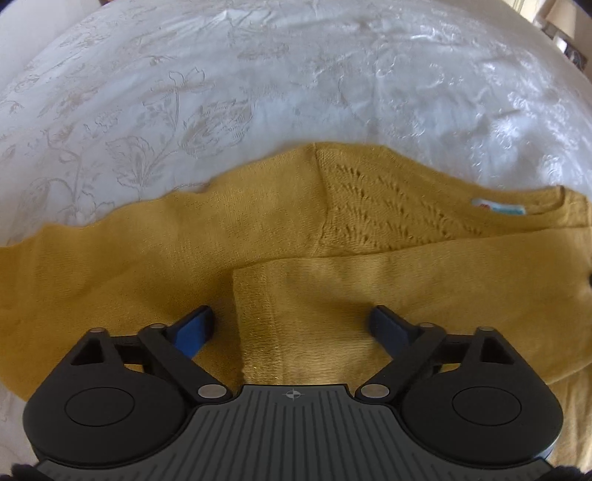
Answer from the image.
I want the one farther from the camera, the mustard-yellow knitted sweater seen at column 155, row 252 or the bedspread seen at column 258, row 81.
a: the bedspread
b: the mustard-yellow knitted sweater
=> a
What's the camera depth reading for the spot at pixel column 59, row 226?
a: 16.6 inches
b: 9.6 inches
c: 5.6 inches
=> c
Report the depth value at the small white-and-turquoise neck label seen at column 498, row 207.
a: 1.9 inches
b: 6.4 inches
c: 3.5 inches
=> b
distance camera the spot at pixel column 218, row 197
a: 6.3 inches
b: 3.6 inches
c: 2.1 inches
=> a
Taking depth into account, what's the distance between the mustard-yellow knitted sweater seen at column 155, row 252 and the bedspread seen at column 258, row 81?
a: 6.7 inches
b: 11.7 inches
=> a
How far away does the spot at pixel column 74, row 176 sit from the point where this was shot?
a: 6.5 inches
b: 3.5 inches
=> a
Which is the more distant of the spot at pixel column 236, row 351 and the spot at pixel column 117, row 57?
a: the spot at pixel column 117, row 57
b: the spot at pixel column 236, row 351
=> a
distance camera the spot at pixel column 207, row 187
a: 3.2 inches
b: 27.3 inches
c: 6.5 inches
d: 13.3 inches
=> c
